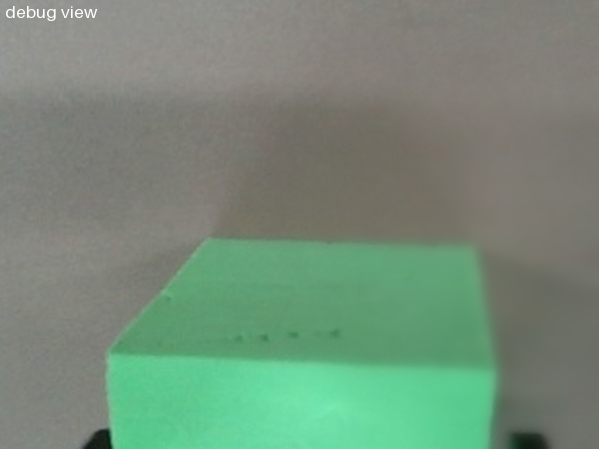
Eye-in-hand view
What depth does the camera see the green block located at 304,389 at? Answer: 11.7 cm
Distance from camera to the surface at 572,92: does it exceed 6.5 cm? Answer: yes
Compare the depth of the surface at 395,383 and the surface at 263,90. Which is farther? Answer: the surface at 263,90
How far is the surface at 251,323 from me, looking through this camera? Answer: 13.0 cm
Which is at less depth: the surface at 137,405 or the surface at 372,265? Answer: the surface at 137,405
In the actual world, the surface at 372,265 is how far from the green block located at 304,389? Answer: 4.5 cm
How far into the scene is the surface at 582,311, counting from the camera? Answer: 16.7 cm
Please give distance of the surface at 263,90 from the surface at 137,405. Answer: 7.3 cm
